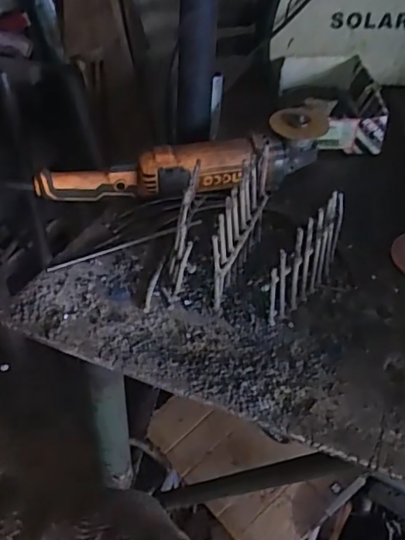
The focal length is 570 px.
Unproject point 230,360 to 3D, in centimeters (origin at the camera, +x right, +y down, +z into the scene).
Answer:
(2.7, 8.9, 54.6)

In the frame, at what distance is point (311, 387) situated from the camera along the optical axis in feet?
1.722

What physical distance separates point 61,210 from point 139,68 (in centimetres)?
46.1

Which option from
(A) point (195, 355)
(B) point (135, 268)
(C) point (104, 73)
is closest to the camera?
(A) point (195, 355)

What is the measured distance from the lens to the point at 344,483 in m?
1.089

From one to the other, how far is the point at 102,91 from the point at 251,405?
1102 millimetres

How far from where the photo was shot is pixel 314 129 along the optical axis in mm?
744

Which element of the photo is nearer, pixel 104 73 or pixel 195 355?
pixel 195 355

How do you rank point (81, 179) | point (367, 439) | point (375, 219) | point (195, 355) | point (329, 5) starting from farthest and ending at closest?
point (329, 5) → point (375, 219) → point (81, 179) → point (195, 355) → point (367, 439)

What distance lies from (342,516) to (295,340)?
77.4 centimetres

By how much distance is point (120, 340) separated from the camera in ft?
1.836

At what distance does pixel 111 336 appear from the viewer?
563 millimetres

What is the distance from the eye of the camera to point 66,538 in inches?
8.40

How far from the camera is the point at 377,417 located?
0.502 meters

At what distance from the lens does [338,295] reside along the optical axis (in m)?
0.629

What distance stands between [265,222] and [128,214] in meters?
0.172

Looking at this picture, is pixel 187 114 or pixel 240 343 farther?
pixel 187 114

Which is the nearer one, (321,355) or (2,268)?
(321,355)

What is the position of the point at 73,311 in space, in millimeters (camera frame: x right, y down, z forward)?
(-135, 44, 588)

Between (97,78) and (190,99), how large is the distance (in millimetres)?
548

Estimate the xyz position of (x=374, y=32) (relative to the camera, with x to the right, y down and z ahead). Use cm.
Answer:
(28.5, -39.3, 97.5)

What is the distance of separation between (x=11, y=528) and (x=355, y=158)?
0.752 m

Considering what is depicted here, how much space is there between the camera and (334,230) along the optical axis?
25.07 inches
